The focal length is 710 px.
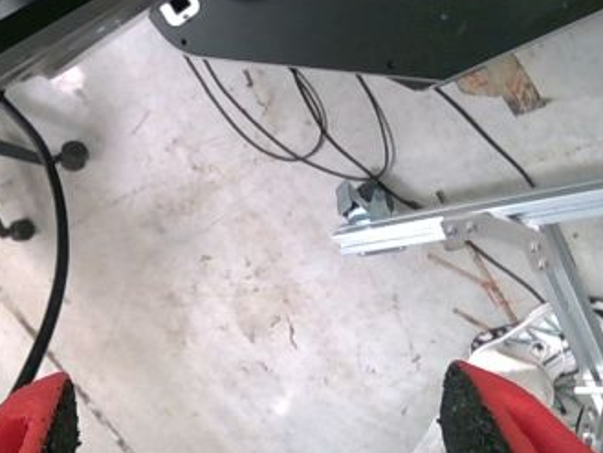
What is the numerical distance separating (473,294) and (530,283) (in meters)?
0.11

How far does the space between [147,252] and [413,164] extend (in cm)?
76.3

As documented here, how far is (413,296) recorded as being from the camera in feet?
4.65

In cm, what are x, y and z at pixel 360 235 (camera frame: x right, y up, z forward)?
(9.6, -1.5, 123.5)

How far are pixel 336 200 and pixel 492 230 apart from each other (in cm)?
35.0

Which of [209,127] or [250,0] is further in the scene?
[209,127]

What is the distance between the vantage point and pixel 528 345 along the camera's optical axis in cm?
126.6

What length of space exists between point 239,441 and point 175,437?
0.908ft

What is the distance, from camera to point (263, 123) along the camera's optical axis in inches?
53.04

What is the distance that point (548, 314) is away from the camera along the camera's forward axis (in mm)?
1226

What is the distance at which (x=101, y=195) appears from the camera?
5.540 feet

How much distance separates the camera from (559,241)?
1113 millimetres

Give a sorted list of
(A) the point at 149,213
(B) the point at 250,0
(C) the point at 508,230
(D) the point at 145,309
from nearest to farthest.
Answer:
1. (B) the point at 250,0
2. (C) the point at 508,230
3. (A) the point at 149,213
4. (D) the point at 145,309

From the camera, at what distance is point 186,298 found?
1.76 metres

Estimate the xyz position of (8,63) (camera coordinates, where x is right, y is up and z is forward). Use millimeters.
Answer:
(-125, 70, 288)

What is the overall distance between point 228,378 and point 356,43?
49.34 inches

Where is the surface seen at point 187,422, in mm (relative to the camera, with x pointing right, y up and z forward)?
(-341, -586, 2093)

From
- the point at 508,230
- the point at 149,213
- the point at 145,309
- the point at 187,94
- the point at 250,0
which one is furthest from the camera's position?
the point at 145,309

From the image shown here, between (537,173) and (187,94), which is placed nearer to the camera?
(537,173)

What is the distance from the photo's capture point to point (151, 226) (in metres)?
1.67

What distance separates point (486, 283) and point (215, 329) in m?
0.72

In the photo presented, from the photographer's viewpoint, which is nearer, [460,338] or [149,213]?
[460,338]

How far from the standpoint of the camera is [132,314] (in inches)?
75.26
